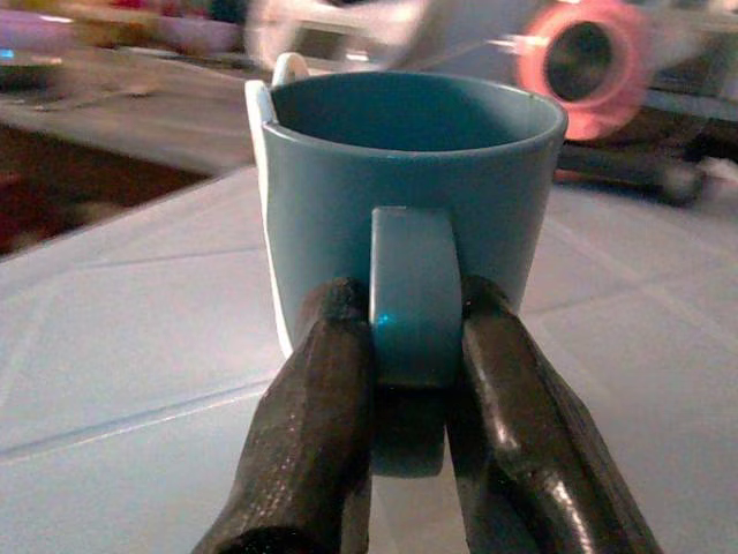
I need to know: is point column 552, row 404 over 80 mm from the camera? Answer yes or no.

No

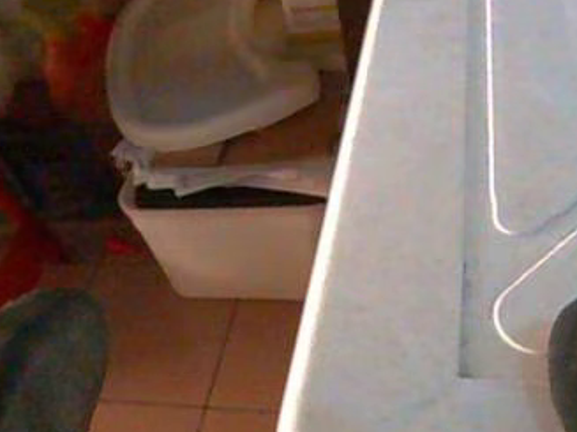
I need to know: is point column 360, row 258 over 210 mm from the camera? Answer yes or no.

No

